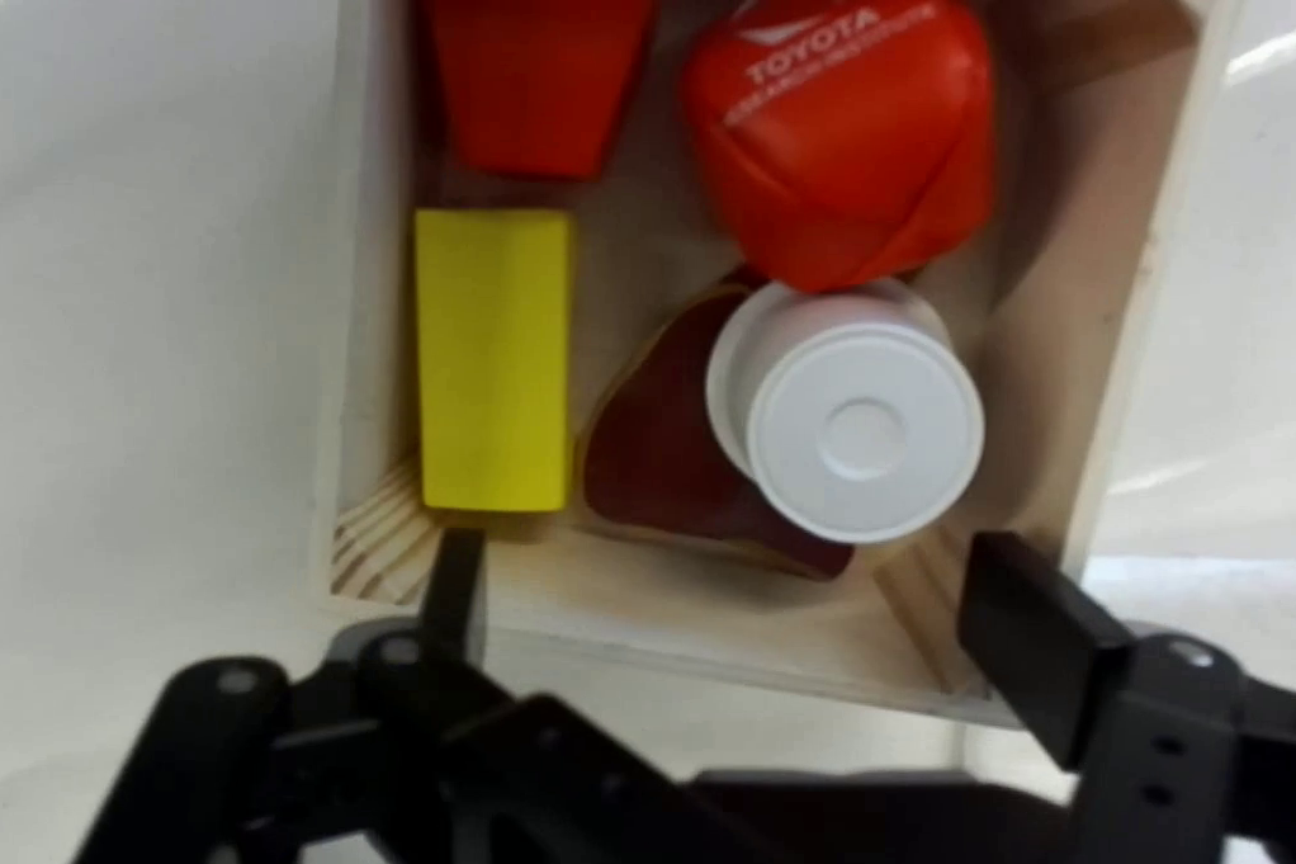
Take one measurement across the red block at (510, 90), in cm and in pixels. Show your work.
True span: about 3.4 cm
Edge pixels: (438, 90), (632, 90)
Span in pixels = 632 - 438 = 194 px
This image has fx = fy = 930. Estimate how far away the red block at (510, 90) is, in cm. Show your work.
Depth = focal length * true span / span in pixels = 930 * 3.4 / 194 = 16.3 cm
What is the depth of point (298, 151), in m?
0.21
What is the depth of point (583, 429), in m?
0.21
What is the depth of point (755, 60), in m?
0.15
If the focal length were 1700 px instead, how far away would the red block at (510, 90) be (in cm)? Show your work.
Depth = focal length * true span / span in pixels = 1700 * 3.4 / 194 = 29.8 cm
